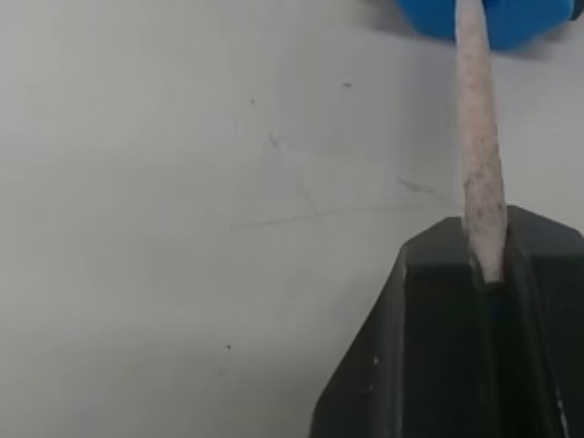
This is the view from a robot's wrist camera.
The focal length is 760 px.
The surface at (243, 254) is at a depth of 4.6 inches.
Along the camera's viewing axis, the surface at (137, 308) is 4.5 inches out.
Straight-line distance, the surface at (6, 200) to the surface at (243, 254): 1.5 inches.
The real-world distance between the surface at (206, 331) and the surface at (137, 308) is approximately 0.4 inches.
